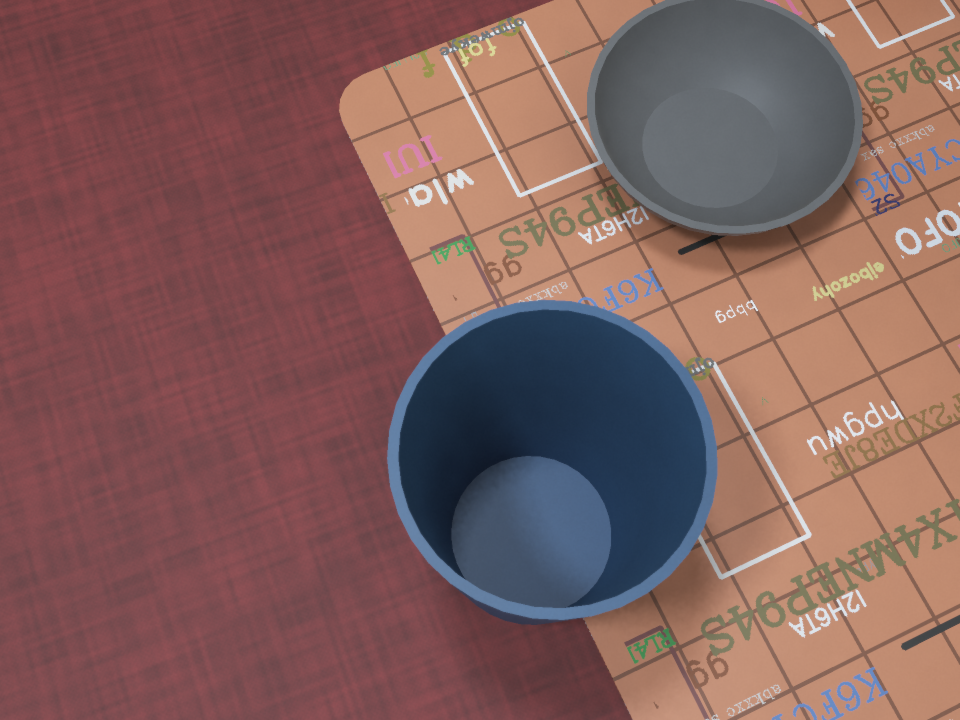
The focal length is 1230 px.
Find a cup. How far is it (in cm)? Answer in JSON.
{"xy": [552, 461], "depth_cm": 44.3}
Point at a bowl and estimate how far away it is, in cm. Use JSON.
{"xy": [724, 114], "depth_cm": 49.2}
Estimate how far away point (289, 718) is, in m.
0.417
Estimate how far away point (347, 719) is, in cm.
41.7
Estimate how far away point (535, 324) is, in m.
0.354
